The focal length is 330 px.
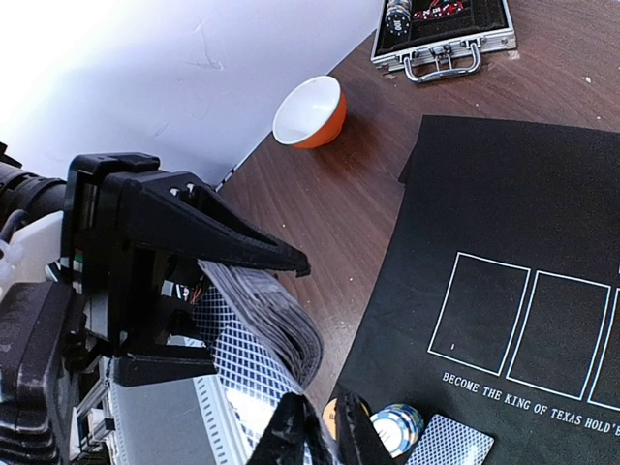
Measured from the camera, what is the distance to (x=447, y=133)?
0.330 meters

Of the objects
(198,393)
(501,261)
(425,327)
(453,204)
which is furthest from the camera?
(198,393)

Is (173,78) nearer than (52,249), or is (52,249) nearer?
(52,249)

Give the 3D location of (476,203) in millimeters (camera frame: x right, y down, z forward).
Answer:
(155, -25, 290)

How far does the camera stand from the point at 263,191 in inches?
20.18

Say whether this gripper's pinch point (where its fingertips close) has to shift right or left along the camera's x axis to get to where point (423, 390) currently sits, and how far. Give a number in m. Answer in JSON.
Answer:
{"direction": "right", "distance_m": 0.097}

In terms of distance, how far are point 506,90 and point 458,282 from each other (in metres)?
0.230

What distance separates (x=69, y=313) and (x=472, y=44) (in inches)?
17.54

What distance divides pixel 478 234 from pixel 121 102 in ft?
1.915

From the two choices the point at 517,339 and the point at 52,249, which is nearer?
the point at 52,249

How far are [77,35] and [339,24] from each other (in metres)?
0.462

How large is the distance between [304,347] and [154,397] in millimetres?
566

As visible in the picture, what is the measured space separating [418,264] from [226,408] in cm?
31.9

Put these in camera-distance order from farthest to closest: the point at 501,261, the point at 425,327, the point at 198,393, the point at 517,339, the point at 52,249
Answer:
1. the point at 198,393
2. the point at 425,327
3. the point at 501,261
4. the point at 517,339
5. the point at 52,249

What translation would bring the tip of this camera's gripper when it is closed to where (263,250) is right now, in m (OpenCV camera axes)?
(-0.022, -0.047, 0.035)

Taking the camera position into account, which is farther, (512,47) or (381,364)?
(512,47)

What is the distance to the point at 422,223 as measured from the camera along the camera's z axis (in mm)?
315

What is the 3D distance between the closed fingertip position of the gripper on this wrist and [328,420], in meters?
0.238

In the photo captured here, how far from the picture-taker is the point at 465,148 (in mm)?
312

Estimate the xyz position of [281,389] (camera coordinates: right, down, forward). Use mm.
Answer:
(-11, 51, 96)

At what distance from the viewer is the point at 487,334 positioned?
24.7 cm

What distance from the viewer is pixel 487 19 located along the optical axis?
329 millimetres

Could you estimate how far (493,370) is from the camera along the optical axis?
0.232 meters

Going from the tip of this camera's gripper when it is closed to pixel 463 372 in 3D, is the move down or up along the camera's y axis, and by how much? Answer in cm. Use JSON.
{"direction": "down", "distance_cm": 6.9}

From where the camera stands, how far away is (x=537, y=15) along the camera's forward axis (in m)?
0.308

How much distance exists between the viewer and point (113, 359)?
116mm

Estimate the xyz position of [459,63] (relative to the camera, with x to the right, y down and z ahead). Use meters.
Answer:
(0.189, -0.217, 0.363)
